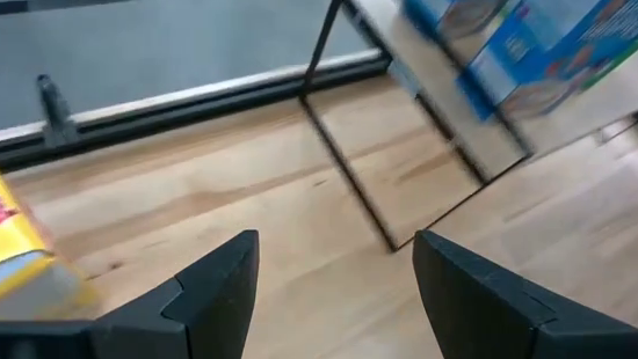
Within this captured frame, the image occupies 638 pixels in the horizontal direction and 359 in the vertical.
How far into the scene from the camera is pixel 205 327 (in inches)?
2.47

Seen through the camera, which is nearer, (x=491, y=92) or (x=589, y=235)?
(x=491, y=92)

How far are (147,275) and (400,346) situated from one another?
8.90 inches

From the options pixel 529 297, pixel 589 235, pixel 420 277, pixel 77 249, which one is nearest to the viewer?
pixel 529 297

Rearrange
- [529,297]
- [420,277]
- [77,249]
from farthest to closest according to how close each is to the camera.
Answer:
[77,249] → [420,277] → [529,297]

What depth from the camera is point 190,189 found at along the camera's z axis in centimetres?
35.2

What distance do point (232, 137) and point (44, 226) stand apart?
0.604ft

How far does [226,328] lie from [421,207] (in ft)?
1.19

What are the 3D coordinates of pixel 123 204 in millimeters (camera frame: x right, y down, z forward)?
(-174, 22, 328)

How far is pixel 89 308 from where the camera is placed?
277mm

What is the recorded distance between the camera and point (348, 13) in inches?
12.63

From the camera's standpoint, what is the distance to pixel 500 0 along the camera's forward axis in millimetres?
285

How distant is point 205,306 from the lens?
62 mm

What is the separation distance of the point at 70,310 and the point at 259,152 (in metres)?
0.21

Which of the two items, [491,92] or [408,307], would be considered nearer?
[491,92]

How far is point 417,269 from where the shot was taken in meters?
0.10

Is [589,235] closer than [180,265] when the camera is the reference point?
No

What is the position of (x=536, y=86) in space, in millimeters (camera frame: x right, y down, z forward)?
(139, -60, 243)

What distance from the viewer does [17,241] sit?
0.18 meters

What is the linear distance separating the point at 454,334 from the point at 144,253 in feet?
0.95

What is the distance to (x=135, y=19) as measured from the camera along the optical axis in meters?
1.50

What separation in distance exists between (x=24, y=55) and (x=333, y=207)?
1.45m

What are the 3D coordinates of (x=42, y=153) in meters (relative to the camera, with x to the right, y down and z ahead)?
(-0.240, -0.023, 0.316)
